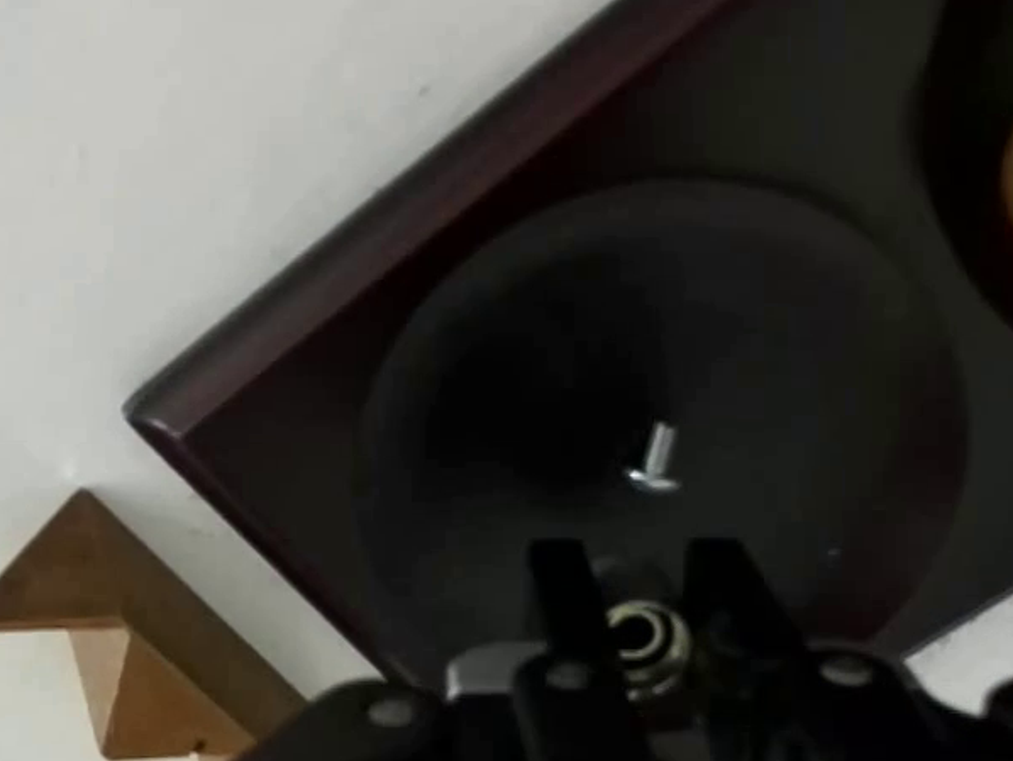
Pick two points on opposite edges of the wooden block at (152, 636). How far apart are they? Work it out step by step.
True size ≈ 2.4 cm
Edges: (88, 703), (194, 594)
Size in the image = sqrt((194 - 88)^2 + (703 - 594)^2) = 152 px
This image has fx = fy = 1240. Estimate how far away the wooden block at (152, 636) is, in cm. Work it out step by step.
Distance = focal length * true size / size in the image = 1240 * 2.4 / 152 = 19.6 cm
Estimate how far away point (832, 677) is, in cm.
12.7
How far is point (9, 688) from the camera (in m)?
0.21
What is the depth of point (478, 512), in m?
0.19
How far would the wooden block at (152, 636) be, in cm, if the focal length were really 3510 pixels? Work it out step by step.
Distance = focal length * true size / size in the image = 3510 * 2.4 / 152 = 55.4 cm
